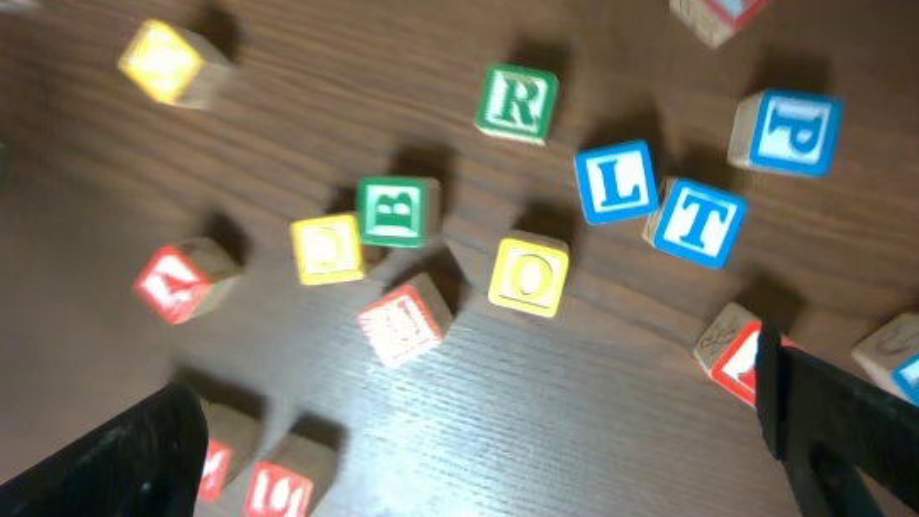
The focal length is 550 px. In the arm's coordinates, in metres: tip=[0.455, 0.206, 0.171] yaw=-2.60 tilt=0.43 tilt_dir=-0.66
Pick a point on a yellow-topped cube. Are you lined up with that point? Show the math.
Yellow-topped cube: at (533, 255)
Going straight down, the gripper lands at: (522, 281)
Gap right in the image ~ 0.005 m
Gap up in the image ~ 0.012 m
Image right, in the arm's axes = (cos(yaw), sin(yaw)) = (cos(-2.60), sin(-2.60)) = (-0.857, -0.516)
Image up, in the arm's axes = (-sin(yaw), cos(yaw)) = (0.516, -0.857)
Move = gap right * image right + gap up * image up = 0.005 * (-0.857, -0.516) + 0.012 * (0.516, -0.857) = (0.002, -0.013) m
Goal = tip + move = (0.455, 0.206) + (0.002, -0.013) = (0.457, 0.193) m
Distance to move = sqrt(0.002**2 + (-0.013)**2) = 0.013 m
Lined up (within 0.02 m)? 0.013 < 0.02, so yes
